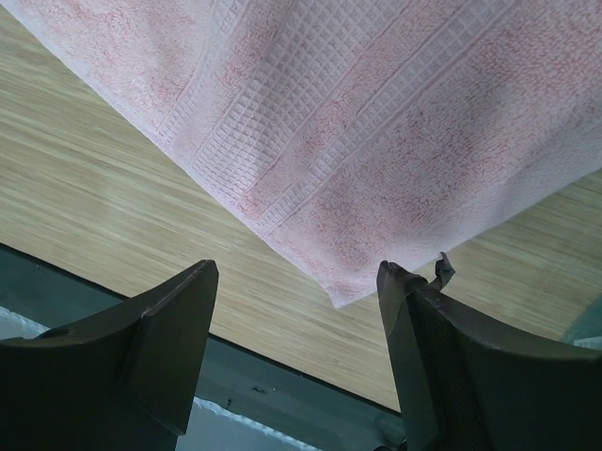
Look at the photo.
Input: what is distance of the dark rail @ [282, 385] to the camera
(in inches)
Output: 11.4 inches.
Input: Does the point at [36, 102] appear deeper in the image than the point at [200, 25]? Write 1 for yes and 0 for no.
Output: 1
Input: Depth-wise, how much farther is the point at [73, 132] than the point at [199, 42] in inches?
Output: 2.0 inches.
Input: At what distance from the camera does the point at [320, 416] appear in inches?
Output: 11.8 inches.
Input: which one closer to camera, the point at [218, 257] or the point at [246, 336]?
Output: The point at [218, 257].
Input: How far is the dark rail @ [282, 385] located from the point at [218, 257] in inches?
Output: 5.2 inches.
